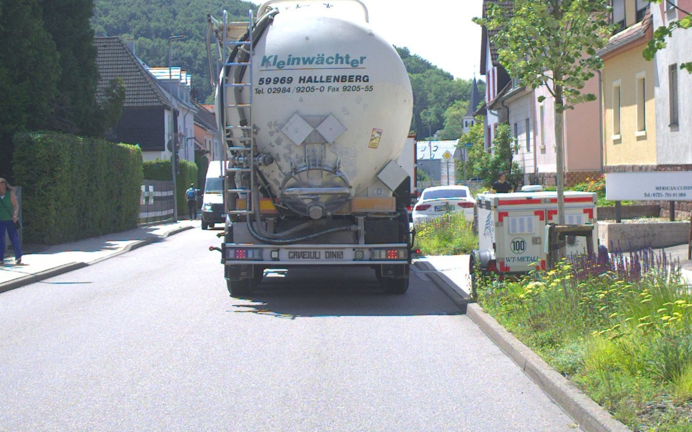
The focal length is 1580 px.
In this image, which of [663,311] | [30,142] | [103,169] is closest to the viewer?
[663,311]

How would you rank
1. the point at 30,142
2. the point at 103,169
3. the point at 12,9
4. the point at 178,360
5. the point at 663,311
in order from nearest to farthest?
the point at 663,311
the point at 178,360
the point at 30,142
the point at 12,9
the point at 103,169

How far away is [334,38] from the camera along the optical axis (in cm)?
1922

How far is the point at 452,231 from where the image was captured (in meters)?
33.6

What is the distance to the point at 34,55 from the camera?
1646 inches

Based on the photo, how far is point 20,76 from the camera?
41413mm

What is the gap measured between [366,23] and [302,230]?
2661mm

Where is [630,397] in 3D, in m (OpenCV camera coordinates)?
(1.83, 1.16, 10.14)

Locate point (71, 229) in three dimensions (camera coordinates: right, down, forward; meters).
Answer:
(-6.88, 0.34, 39.56)

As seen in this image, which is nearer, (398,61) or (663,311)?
(663,311)

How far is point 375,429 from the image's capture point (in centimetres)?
996

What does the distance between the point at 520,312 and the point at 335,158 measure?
12.5 feet

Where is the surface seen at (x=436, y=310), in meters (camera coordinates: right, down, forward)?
(1.12, 1.15, 19.31)

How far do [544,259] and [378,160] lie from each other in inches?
93.4

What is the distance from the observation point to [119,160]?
151ft

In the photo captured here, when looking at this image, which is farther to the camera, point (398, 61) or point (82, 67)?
point (82, 67)

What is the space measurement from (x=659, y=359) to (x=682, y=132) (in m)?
28.5

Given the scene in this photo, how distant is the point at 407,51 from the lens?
19501 mm

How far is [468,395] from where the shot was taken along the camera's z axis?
38.4 ft

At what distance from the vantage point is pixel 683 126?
1524 inches

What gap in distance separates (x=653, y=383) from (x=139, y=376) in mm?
4495

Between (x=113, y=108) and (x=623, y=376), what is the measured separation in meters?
38.2

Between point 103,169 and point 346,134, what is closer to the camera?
point 346,134
